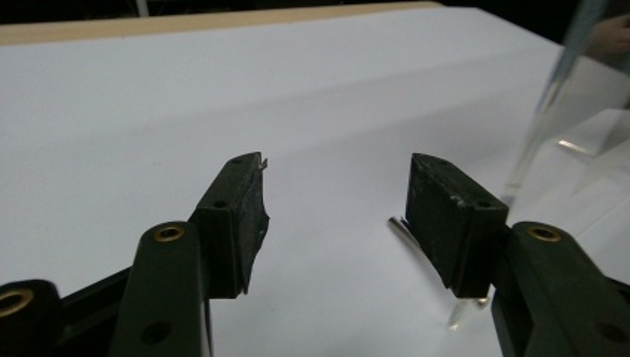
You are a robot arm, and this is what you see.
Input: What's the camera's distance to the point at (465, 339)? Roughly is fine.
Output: 16 centimeters
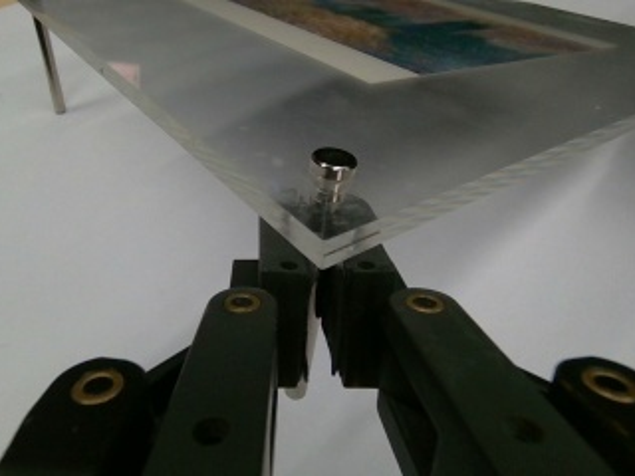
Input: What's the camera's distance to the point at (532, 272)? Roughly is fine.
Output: 19 centimeters
